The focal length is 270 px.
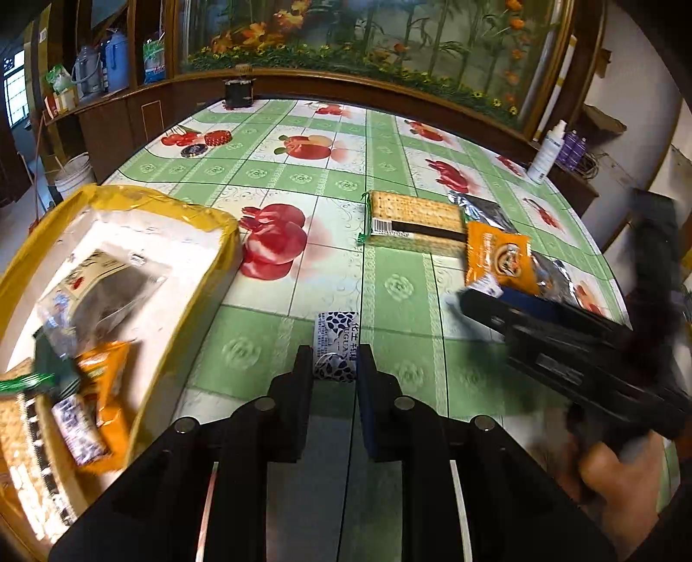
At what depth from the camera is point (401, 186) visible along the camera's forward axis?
0.288m

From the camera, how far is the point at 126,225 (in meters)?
0.181

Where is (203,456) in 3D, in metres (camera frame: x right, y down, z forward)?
(-0.039, 0.052, 0.061)

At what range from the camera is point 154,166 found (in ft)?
0.840

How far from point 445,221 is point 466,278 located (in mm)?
53

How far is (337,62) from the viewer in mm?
872

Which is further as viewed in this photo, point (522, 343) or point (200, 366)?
point (200, 366)

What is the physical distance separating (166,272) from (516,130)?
1532 mm

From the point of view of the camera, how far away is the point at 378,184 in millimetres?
280

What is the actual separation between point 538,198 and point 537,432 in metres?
0.457

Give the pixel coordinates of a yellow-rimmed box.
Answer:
(179, 206)

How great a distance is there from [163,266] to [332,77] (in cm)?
110.1

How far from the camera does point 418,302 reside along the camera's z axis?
0.620ft

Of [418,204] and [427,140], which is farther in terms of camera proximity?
[427,140]

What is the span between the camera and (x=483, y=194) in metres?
0.326

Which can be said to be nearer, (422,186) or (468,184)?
(422,186)

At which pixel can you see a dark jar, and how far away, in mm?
[239,91], 388 mm

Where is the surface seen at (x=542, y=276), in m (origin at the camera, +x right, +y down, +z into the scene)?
(0.207, -0.007, 0.204)

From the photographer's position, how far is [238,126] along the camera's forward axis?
1.134 feet
